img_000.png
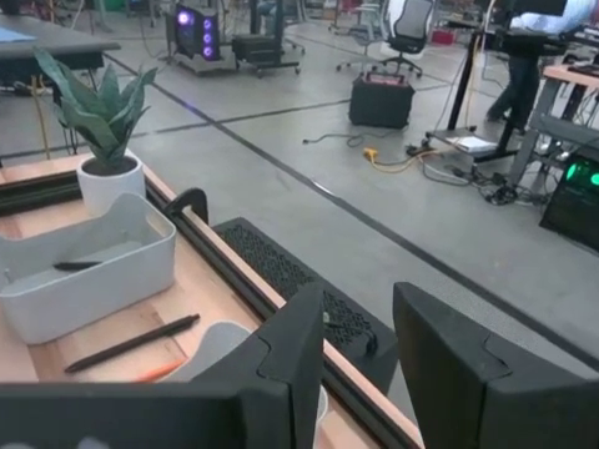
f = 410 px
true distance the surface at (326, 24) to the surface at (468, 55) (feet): 14.2
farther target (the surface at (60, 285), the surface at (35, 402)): surface at (60, 285)
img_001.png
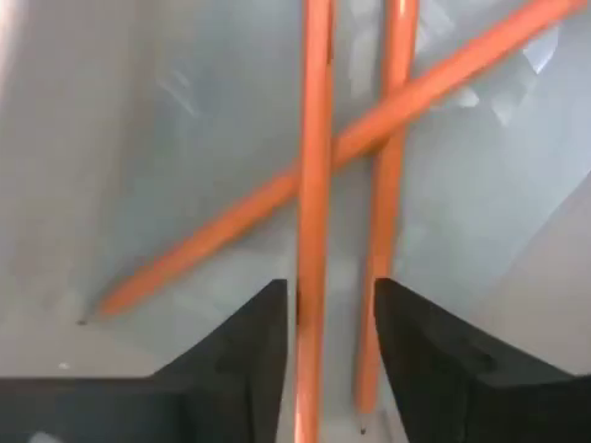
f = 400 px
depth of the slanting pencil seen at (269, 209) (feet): 0.4
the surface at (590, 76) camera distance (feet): 0.4
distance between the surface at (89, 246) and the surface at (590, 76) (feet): 0.5
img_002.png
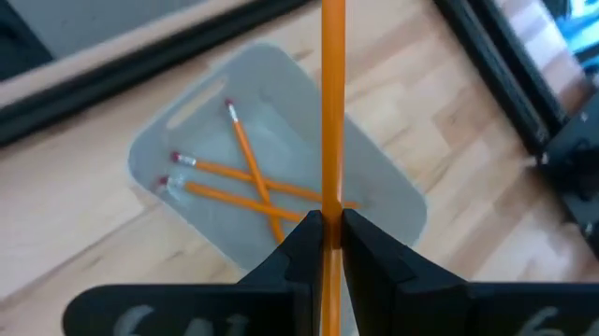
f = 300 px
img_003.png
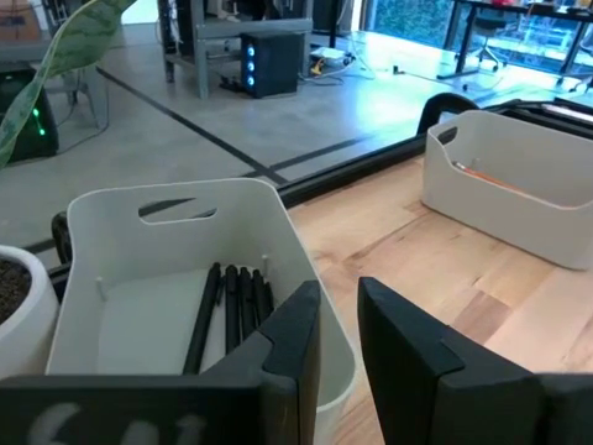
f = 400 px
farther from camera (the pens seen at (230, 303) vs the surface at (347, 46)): surface at (347, 46)
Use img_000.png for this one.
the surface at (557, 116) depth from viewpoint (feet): 8.6
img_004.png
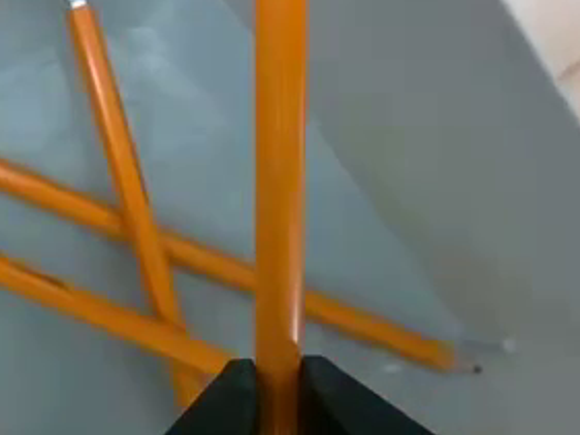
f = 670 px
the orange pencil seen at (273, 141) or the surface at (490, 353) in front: orange pencil seen at (273, 141)
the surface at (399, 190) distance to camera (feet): 0.6
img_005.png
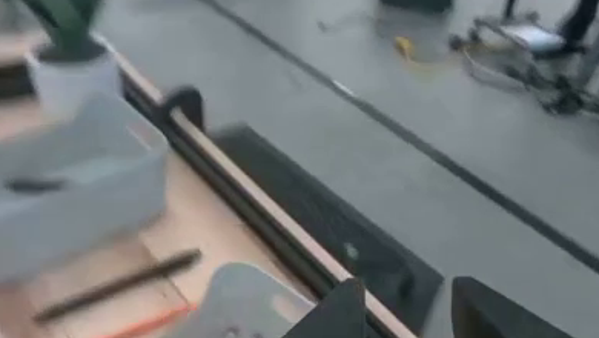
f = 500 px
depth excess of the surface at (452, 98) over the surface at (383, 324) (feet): 7.2
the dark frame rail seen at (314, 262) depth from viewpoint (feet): 1.6
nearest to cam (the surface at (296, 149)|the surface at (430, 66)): surface at (296, 149)
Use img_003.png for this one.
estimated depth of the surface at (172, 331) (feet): 0.9
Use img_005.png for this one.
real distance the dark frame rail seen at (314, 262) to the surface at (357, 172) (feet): 5.2
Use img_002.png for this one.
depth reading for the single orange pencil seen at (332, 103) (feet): 0.3
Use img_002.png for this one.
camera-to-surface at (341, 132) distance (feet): 0.3
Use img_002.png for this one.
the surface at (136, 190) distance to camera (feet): 0.8
